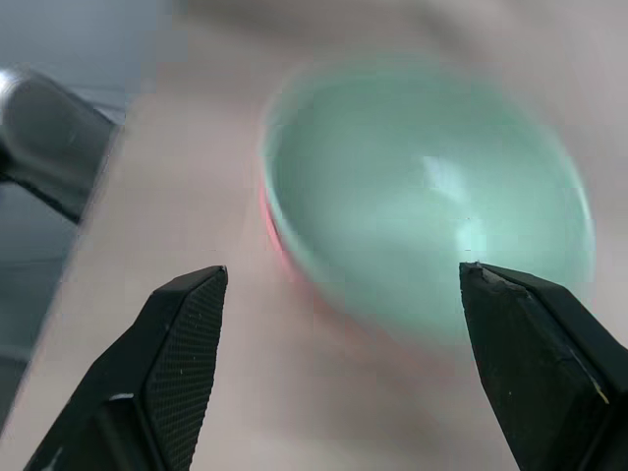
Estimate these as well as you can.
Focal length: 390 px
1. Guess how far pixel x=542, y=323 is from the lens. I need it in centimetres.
6.8 centimetres
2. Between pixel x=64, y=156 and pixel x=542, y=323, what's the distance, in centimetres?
40.4 centimetres
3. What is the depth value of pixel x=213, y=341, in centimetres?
9.1 centimetres
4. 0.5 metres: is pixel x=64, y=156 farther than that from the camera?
No
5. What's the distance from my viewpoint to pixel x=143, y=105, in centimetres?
21.2 centimetres
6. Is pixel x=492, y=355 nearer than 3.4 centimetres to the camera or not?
No
